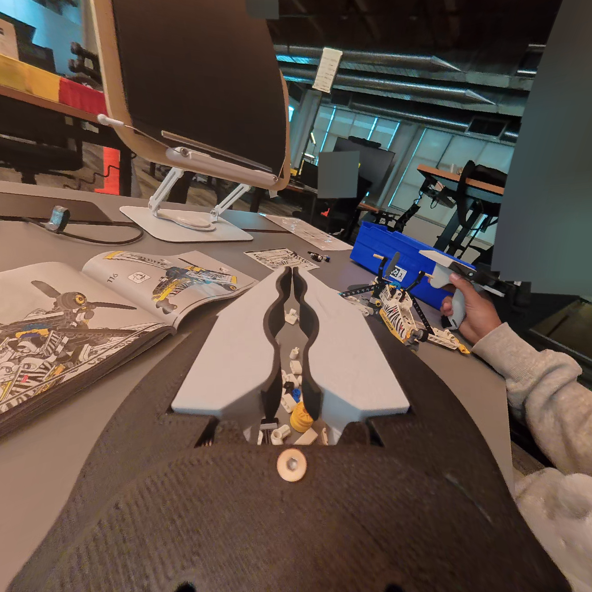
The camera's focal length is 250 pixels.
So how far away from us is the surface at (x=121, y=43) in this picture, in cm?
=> Approximately 28.5 cm.
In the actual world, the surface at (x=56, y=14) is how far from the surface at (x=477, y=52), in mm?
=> Somewhere around 7165 mm.
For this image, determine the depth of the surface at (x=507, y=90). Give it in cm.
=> Its depth is about 389.3 cm.
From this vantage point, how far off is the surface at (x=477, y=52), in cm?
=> 352.4 cm, roughly.
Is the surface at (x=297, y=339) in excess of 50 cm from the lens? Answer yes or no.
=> no
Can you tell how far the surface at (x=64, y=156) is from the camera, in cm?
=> Approximately 149.9 cm.
